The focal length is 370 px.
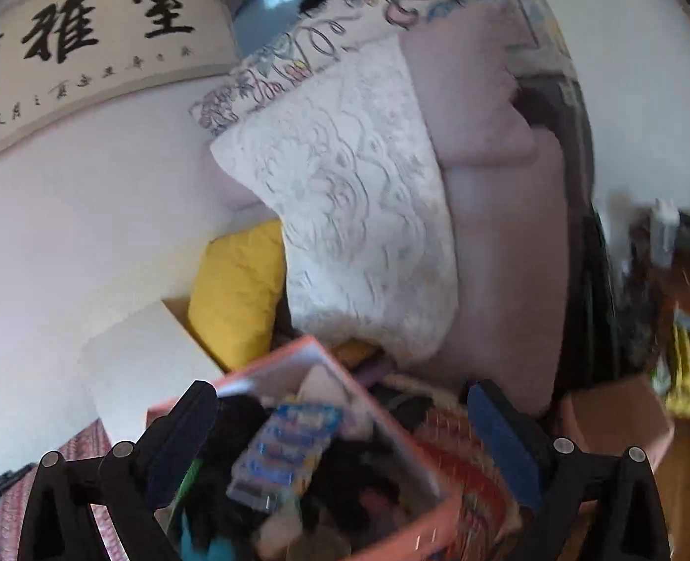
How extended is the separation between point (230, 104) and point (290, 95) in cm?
25.8

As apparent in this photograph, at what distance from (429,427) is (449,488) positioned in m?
0.181

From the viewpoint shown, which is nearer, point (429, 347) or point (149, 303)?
point (429, 347)

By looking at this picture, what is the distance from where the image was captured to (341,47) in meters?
0.500

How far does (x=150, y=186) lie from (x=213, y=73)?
1.343ft

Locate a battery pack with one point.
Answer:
[289, 445]

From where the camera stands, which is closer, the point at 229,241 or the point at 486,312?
the point at 486,312

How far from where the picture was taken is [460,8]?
1.147 feet

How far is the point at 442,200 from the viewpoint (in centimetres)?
45.1

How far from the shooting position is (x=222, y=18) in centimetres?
89.2

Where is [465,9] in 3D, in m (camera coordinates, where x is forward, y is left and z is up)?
(0.342, -0.150, 0.354)

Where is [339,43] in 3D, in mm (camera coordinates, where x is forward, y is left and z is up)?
(494, 12, 392)

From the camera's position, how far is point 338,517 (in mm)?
316

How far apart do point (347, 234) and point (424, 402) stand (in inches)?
11.54

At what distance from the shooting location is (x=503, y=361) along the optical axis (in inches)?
19.31

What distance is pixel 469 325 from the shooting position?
50.0 centimetres

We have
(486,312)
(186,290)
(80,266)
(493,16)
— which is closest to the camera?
(493,16)

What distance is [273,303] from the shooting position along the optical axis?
738 millimetres
